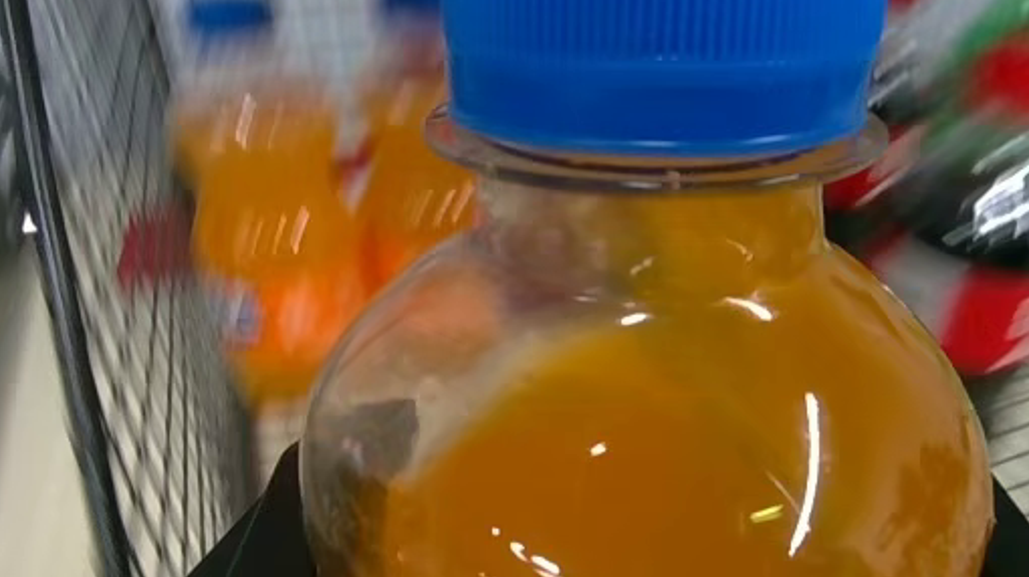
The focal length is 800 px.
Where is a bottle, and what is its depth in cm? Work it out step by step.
Location: (275, 241)
Edges: (197, 205), (336, 183)
Span in the image = √((336 - 197)² + (205 - 183)²) = 141 px
Actual span ≈ 5.0 cm
Distance = focal length · actual span / span in the image = 800 · 5.0 / 141 = 28.4 cm
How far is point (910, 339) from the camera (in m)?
0.068
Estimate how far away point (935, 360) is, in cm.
6.9
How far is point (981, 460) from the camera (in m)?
0.069
